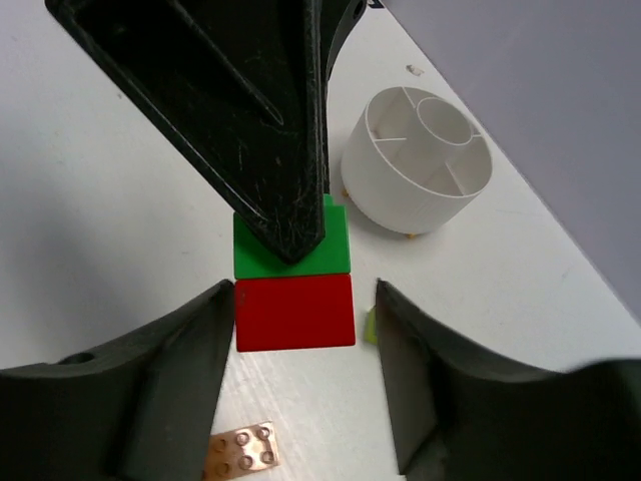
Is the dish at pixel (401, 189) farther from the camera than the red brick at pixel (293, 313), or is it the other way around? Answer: dish
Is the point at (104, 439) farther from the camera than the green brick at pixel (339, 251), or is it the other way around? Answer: green brick at pixel (339, 251)
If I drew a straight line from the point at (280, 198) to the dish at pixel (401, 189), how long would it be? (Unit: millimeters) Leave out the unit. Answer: 285
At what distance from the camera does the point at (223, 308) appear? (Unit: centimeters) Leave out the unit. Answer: 13.1
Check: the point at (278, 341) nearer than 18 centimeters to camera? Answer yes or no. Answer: Yes.
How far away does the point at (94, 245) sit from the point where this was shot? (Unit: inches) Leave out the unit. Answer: 13.2
